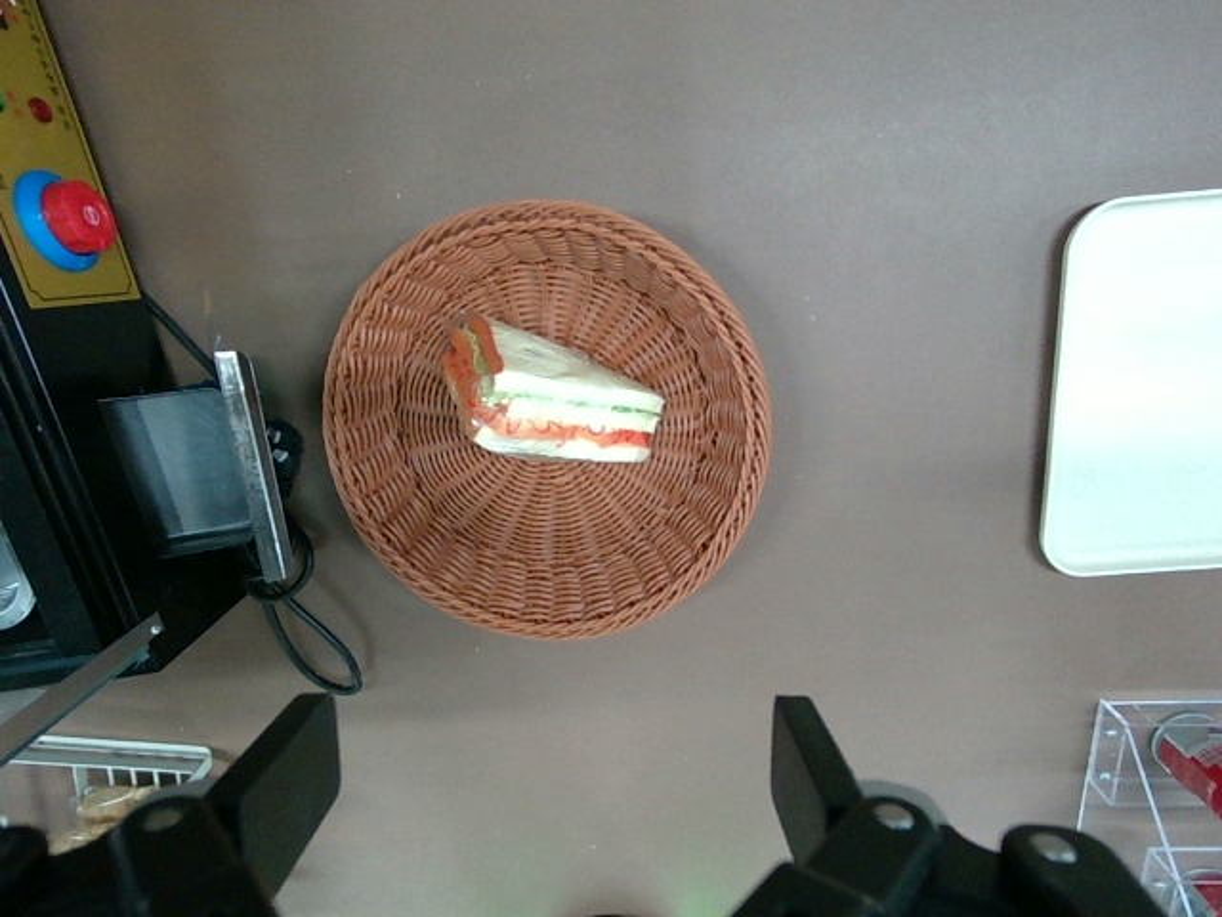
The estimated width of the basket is 11.5 inches.
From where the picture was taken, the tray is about 20.1 inches away.
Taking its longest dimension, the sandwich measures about 5.7 inches.
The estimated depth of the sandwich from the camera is 16.7 inches.
